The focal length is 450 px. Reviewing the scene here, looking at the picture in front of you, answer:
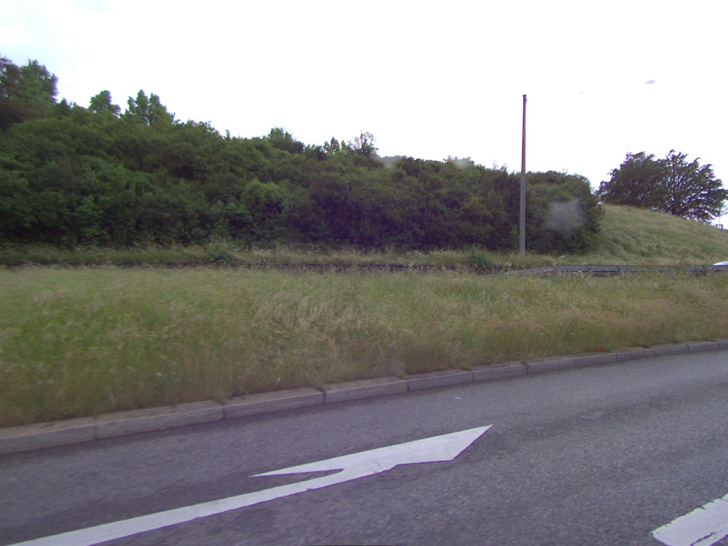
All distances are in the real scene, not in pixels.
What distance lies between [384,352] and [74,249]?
674 inches

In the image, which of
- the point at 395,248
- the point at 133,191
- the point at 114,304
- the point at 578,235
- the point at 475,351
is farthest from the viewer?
the point at 578,235

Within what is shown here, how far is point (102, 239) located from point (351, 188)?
42.7 feet

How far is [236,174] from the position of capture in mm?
25970

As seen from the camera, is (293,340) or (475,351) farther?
(475,351)

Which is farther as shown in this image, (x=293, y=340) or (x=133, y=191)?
(x=133, y=191)

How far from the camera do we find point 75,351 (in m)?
4.62

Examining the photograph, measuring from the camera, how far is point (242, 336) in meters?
5.64

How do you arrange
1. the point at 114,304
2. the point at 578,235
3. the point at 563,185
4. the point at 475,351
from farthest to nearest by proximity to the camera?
the point at 563,185
the point at 578,235
the point at 475,351
the point at 114,304

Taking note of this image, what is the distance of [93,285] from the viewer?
7634mm

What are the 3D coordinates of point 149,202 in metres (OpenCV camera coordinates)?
(-10.09, -3.18, 20.89)

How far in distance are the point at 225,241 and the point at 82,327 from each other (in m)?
15.7

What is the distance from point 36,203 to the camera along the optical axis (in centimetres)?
1763

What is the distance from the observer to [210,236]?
71.7 ft

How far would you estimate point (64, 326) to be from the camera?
5.22 metres

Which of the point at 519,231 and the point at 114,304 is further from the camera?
the point at 519,231

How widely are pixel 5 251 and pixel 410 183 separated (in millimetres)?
21344

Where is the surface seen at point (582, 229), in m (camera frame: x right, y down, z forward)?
(16.78, -3.26, 34.76)

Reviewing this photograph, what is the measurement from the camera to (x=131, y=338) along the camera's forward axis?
4.72 m

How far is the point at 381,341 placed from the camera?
6087 millimetres

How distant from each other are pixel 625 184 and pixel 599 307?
62665 mm

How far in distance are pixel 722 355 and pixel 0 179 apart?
73.8 ft

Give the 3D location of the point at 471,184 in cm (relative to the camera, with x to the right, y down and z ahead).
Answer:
(805, -633, 3376)
